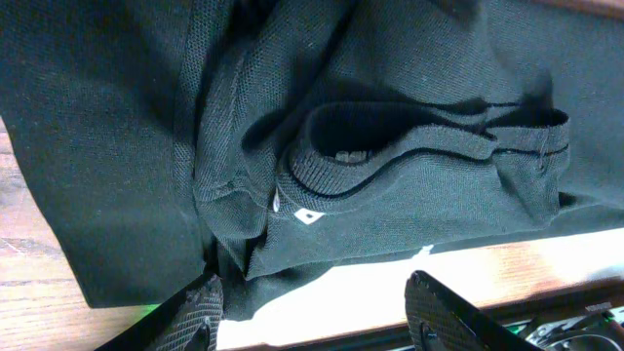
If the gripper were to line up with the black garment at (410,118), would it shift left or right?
Right
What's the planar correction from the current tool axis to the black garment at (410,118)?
Right 4.2 centimeters, up 3.5 centimeters
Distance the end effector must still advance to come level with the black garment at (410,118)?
Roughly 6.1 centimeters
